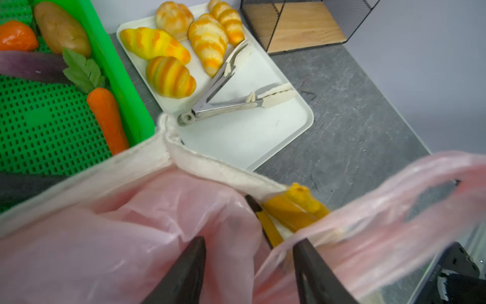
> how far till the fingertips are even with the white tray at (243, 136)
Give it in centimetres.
The white tray at (243, 136) is 24.8 centimetres ahead.
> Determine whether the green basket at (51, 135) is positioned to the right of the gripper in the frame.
no
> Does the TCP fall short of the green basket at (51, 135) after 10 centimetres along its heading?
yes
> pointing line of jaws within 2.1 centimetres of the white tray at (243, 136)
no
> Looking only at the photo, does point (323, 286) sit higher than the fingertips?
No.
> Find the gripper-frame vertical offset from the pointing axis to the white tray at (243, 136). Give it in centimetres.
Move the gripper 4.1 centimetres down.
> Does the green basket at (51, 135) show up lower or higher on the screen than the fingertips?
In the frame, the green basket at (51, 135) appears higher than the fingertips.
